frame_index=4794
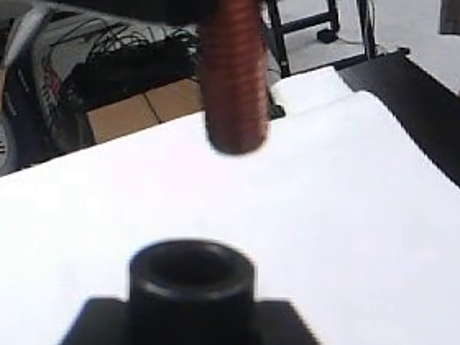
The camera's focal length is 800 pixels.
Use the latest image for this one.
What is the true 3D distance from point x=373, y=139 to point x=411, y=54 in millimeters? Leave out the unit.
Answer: 1767
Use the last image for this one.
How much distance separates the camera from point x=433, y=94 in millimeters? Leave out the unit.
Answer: 727
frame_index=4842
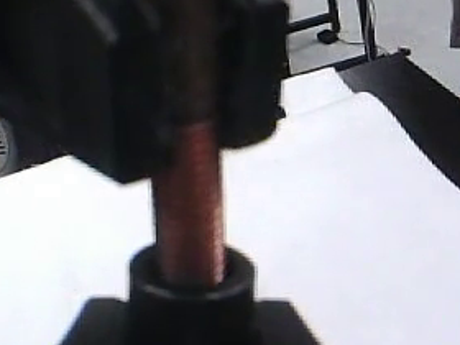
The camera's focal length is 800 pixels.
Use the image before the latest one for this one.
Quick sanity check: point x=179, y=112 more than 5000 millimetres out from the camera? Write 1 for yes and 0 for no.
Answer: 0
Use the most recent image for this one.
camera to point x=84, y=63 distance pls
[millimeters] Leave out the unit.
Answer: 90
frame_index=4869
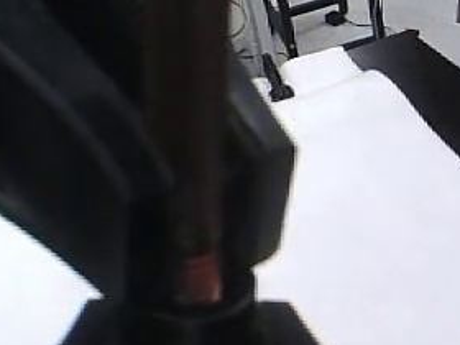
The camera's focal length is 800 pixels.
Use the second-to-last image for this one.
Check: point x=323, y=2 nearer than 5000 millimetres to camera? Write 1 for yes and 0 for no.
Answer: 1
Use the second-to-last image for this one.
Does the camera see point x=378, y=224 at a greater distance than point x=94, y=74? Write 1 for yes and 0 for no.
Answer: 1
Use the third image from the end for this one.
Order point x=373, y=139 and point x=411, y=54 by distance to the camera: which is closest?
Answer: point x=373, y=139
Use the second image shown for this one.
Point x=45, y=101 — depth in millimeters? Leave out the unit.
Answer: 101
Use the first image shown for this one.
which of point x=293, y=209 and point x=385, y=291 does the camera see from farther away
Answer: point x=293, y=209
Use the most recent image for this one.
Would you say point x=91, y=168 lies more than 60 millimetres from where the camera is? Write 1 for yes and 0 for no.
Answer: 1
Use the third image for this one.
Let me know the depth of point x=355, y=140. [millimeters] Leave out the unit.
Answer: 663
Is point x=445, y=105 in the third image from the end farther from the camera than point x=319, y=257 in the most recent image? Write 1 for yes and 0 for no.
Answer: 1
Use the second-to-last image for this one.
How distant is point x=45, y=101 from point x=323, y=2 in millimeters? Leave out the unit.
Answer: 2744
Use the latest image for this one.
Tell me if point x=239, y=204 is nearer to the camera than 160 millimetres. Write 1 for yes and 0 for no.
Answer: 1
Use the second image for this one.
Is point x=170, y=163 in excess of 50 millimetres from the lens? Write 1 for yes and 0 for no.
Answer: 1
